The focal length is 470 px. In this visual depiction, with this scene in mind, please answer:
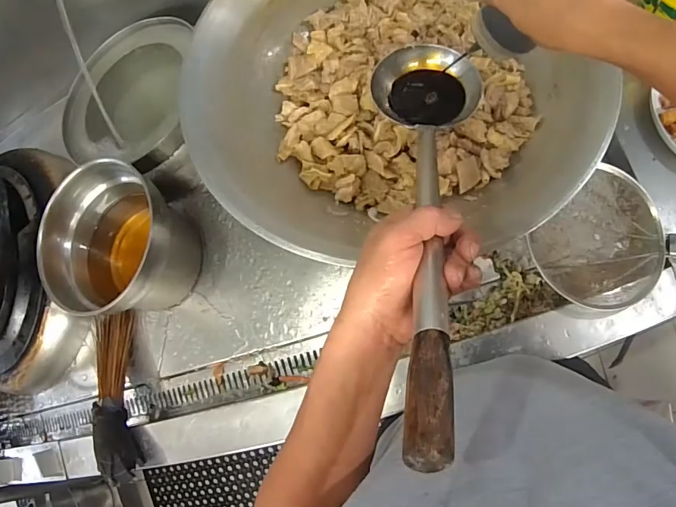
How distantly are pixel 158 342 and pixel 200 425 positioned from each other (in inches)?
7.29

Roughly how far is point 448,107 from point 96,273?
0.651m

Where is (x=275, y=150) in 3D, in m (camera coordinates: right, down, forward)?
(-0.087, -0.142, 0.628)

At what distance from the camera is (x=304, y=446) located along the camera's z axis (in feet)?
1.124

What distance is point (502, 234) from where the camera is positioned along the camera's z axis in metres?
0.450

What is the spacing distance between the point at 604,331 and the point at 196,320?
675mm

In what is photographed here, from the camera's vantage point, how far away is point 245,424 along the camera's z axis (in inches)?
27.59

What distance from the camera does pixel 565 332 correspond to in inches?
23.94

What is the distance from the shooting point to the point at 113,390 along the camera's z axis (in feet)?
2.421

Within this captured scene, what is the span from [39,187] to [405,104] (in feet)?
2.418

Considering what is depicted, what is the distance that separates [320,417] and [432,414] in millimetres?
130

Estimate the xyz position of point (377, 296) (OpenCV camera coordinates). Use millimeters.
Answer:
(27, 29, 319)

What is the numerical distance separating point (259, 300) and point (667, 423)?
25.96 inches

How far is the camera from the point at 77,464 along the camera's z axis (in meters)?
0.733

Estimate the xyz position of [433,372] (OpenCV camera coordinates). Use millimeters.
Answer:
(52, 66, 249)

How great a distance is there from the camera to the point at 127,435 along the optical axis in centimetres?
70.8

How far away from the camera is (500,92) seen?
0.588 metres

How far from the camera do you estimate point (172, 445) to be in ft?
2.290
